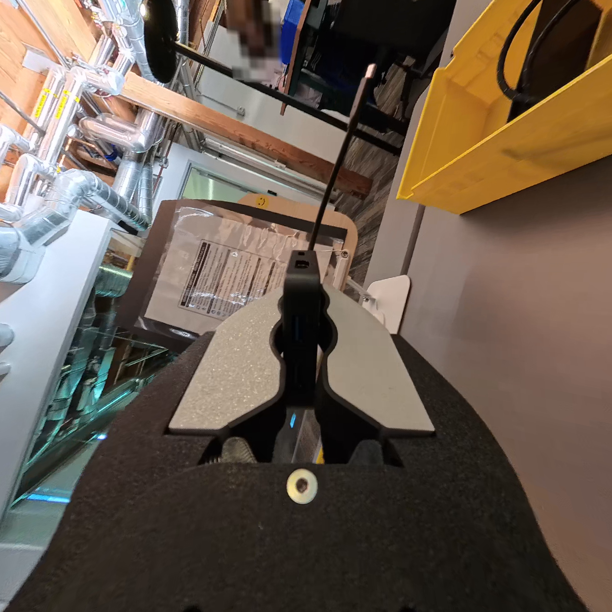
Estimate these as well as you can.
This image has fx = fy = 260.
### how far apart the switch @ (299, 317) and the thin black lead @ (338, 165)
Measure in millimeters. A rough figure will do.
105

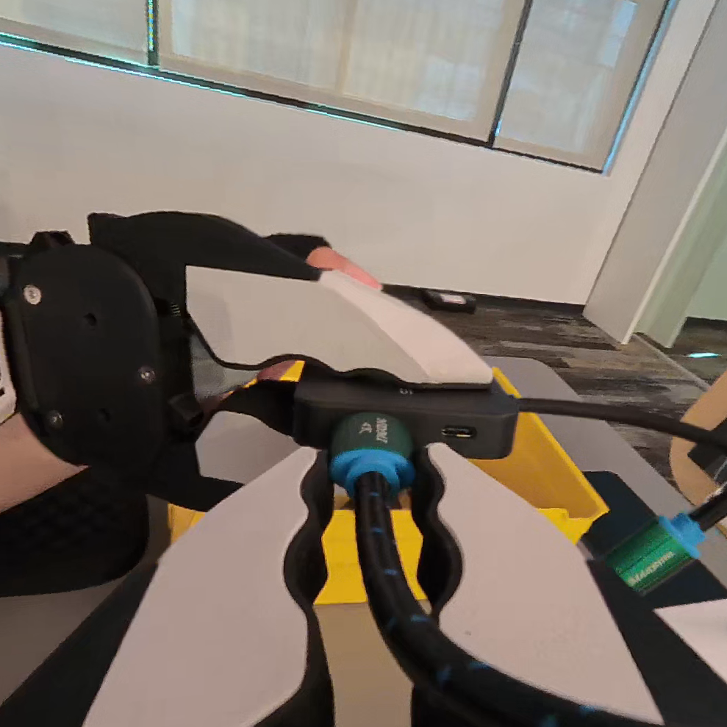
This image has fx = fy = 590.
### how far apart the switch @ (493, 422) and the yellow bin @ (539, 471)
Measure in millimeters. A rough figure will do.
351

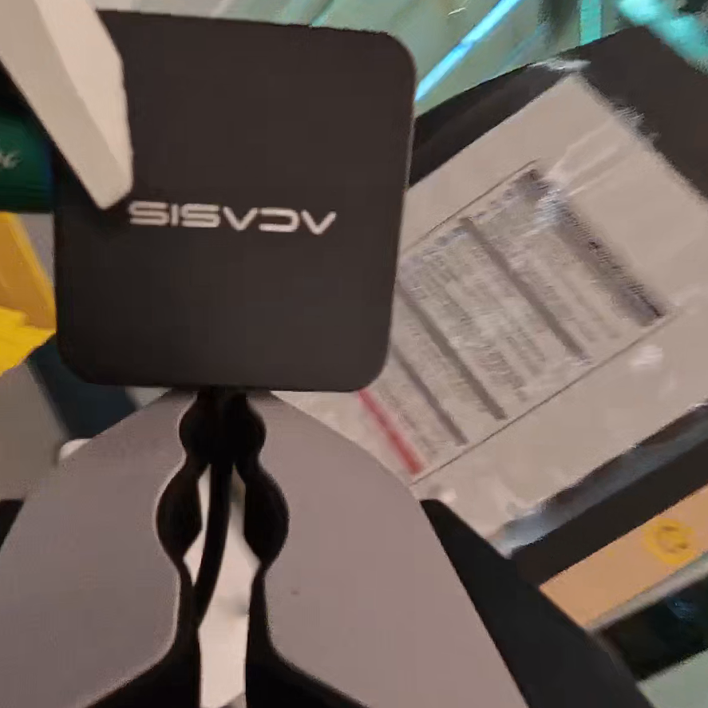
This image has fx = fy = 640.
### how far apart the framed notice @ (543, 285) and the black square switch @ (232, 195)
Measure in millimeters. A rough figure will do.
336

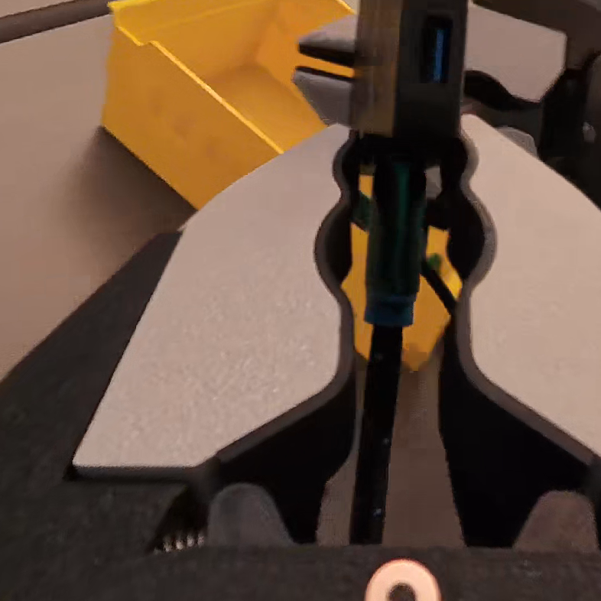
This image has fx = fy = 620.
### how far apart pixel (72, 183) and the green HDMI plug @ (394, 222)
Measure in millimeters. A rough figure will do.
352

